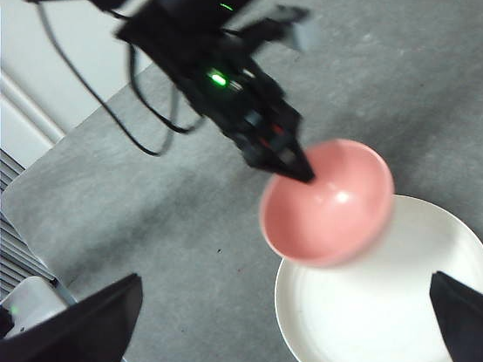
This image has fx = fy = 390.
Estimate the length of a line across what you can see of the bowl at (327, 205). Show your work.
Real size ≈ 12.4 cm
Edges: (274, 251), (382, 160)
Size in the image = √((382 − 274)² + (251 − 160)²) = 141 px
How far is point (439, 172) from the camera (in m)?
0.450
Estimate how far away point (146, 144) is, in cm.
67.0
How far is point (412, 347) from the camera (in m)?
0.340
